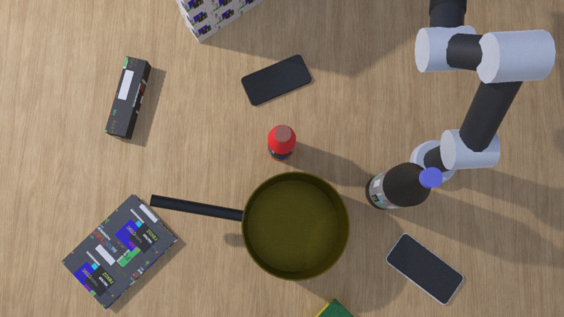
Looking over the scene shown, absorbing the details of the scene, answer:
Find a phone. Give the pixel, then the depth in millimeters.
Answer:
(424, 268), 953 millimeters

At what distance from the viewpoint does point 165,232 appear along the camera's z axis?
938 millimetres

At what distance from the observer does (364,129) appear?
1.000 metres

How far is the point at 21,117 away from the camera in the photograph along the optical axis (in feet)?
3.225

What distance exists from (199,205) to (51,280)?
367 millimetres

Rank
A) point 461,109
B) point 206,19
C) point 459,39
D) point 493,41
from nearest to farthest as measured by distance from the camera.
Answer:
point 493,41 → point 459,39 → point 206,19 → point 461,109

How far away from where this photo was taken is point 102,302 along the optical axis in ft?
3.001

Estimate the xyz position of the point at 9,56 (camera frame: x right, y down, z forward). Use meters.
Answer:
(-0.587, -0.219, 1.001)

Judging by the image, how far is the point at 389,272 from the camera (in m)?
0.958

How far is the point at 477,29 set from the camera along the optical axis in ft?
3.413

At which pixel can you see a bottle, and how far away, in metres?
[281, 142], 0.829 metres

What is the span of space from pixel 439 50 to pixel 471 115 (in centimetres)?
11.5

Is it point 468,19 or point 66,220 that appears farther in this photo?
point 468,19

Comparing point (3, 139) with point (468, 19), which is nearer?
point (3, 139)

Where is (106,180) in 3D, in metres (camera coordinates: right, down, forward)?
(-0.366, 0.047, 0.969)

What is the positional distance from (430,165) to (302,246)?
30.6 cm

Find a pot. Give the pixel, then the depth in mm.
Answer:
[284,224], 962 mm

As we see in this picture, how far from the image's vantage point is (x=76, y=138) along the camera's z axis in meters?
0.980

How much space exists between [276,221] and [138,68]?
0.430 metres

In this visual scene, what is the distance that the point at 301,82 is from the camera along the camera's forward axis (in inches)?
39.47

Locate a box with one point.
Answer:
[128, 98]
